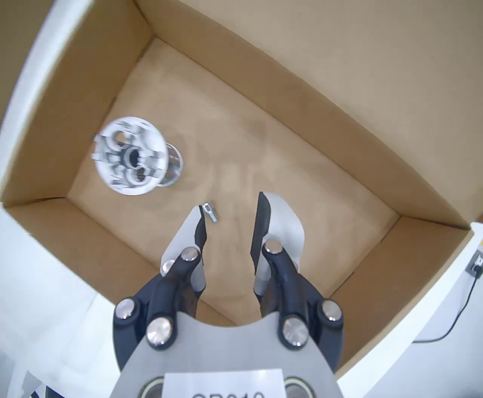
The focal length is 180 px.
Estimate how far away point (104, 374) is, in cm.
24.3
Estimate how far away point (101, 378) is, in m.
0.245
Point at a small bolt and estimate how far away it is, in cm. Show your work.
Pixel: (209, 213)
Edge pixels: (206, 203), (213, 222)
Apparent span = √((213 - 206)² + (222 - 203)²) = 20 px
True span ≈ 2.1 cm
Depth = focal length × true span / apparent span = 180 × 2.1 / 20 = 18.9 cm
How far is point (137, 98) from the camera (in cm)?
18.4
